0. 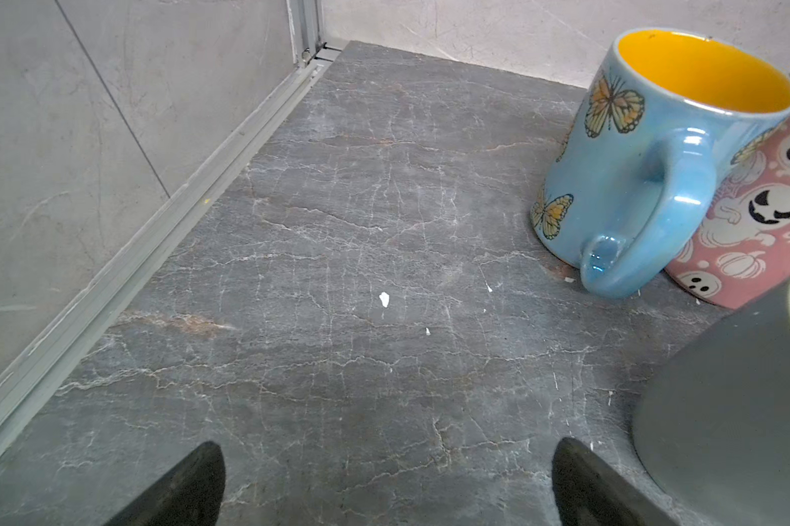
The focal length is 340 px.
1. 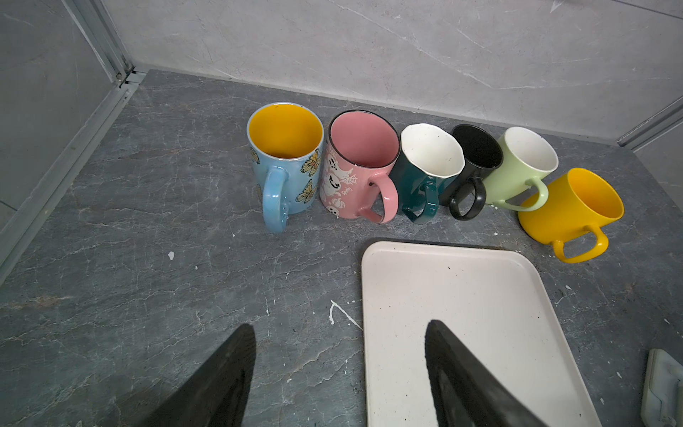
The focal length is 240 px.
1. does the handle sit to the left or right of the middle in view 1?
right
